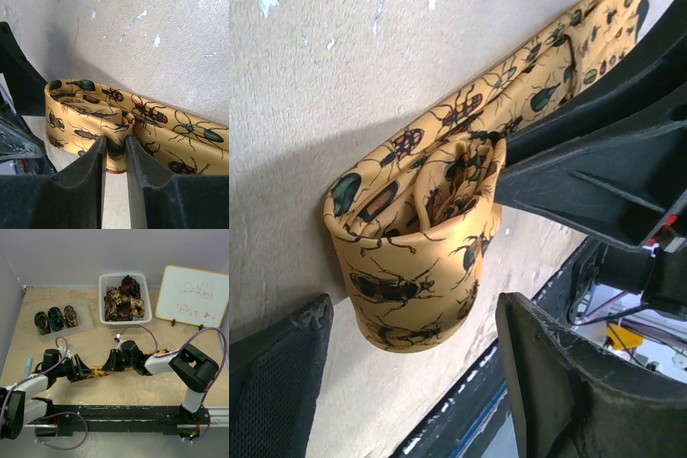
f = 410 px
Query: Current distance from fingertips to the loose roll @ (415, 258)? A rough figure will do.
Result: roughly 3 centimeters
